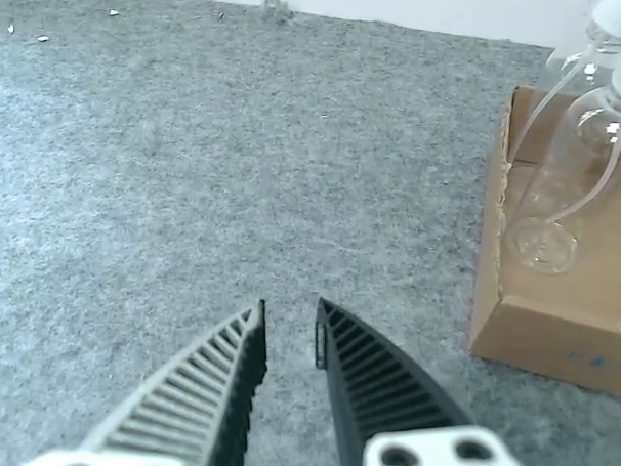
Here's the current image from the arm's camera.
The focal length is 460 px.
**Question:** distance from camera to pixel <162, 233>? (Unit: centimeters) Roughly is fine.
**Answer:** 26 centimeters or so.

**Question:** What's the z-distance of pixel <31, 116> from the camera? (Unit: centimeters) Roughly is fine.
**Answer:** Approximately 33 centimeters.

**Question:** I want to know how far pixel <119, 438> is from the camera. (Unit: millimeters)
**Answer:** Close to 82 millimeters.

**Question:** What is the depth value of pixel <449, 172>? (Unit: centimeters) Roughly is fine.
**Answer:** Approximately 30 centimeters.

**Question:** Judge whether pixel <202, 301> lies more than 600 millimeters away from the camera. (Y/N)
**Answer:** N

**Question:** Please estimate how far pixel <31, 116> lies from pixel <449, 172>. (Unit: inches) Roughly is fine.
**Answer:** That's roughly 12 inches.

